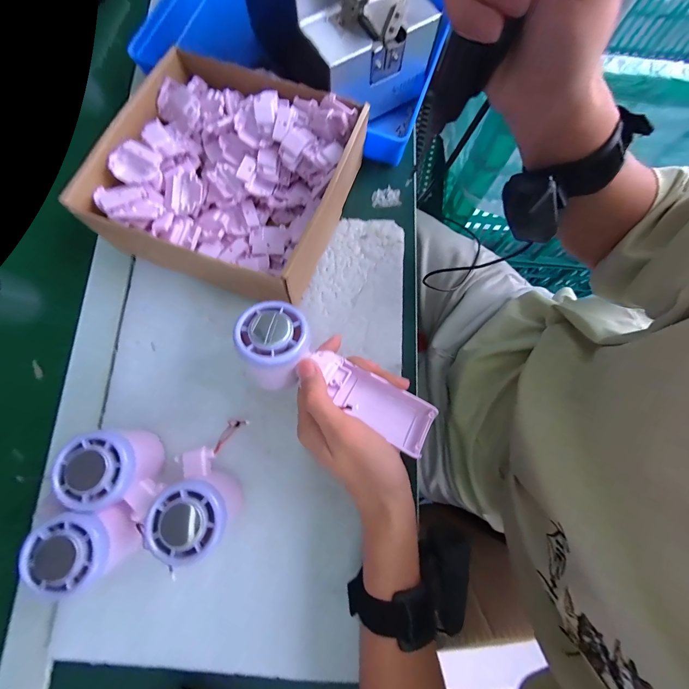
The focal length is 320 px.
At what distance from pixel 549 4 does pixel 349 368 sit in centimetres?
22.3

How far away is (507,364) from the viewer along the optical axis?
0.379m

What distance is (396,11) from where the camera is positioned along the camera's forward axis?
0.924 feet

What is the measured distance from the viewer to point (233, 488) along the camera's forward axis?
27.5cm

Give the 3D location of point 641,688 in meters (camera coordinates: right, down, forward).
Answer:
(0.140, 0.162, 0.149)

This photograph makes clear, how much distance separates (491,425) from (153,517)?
0.343m

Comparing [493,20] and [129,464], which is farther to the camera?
[129,464]

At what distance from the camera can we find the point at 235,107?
1.006ft

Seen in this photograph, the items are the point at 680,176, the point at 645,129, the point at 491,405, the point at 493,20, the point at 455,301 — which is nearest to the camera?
the point at 493,20

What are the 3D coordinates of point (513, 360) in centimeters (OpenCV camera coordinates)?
(20.3, 1.9, 37.9)

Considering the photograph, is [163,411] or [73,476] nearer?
[73,476]

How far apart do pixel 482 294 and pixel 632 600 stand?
1.249ft

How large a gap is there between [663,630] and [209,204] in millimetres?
419

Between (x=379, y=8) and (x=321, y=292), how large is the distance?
252mm

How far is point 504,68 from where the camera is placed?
0.173m

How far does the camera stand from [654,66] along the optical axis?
309 millimetres

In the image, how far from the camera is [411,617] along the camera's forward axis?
0.207 m

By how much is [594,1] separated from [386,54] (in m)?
0.223

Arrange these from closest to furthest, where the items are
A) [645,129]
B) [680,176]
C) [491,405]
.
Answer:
[645,129] < [680,176] < [491,405]

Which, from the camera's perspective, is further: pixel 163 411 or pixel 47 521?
pixel 163 411

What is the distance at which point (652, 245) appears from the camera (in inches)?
9.85

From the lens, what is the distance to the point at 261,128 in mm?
294

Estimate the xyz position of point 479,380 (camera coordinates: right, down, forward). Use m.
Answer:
(0.166, 0.044, 0.386)
